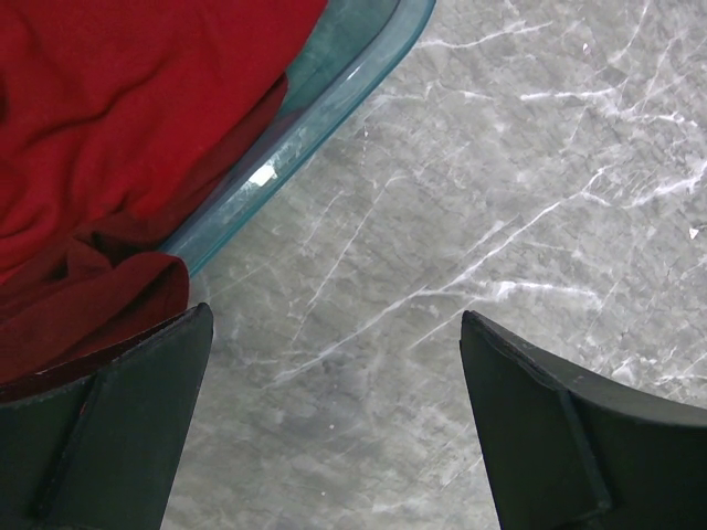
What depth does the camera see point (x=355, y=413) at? 27.5 centimeters
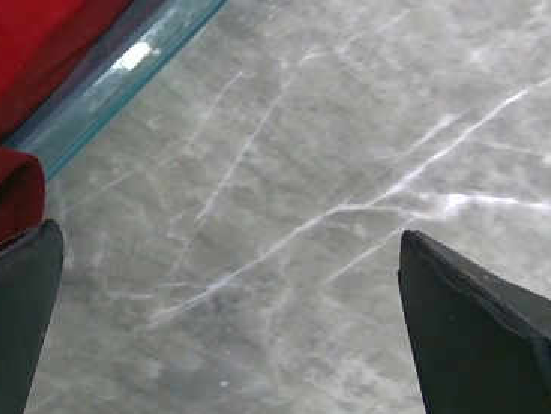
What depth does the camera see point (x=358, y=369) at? 30.6 centimeters
